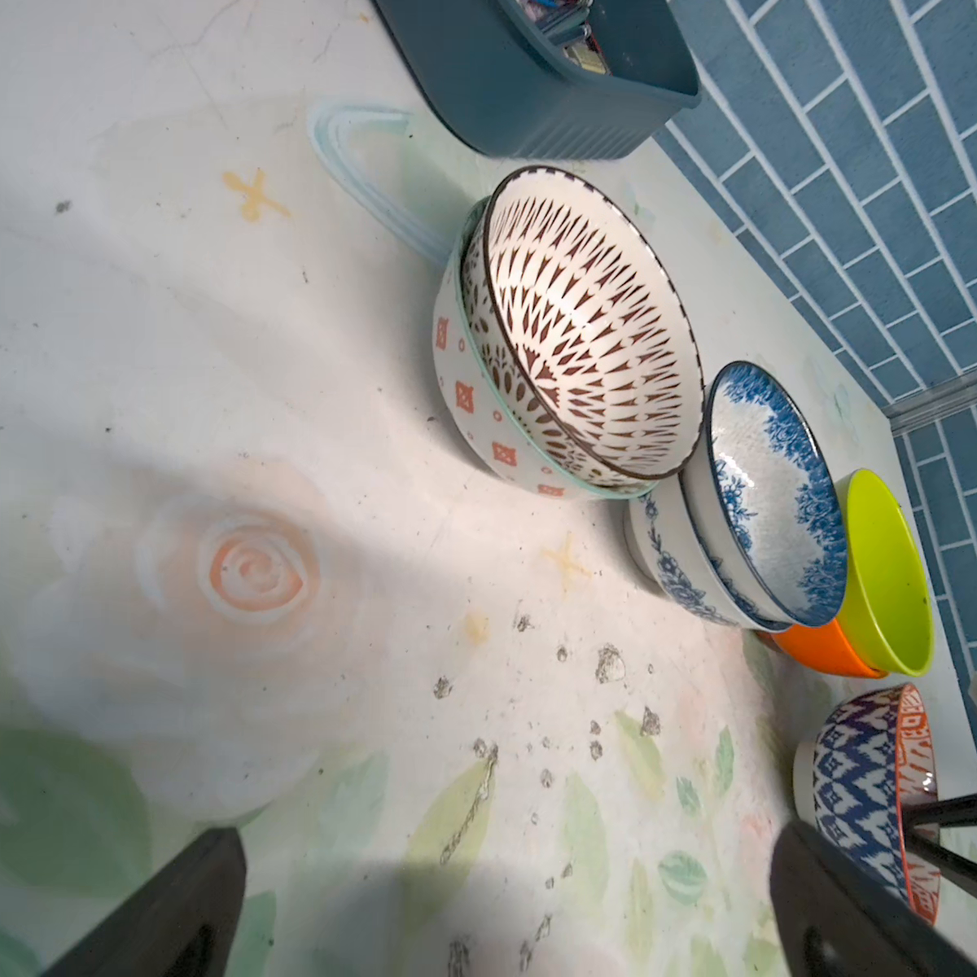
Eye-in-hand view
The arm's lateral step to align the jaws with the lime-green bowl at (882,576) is 240mm to the right.
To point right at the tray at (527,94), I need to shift 12mm to the right and 143mm up.
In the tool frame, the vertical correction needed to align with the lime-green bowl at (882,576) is 98mm down.
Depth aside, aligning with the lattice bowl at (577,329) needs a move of 34mm to the right and 47mm up.
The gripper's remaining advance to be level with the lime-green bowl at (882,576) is 232mm.
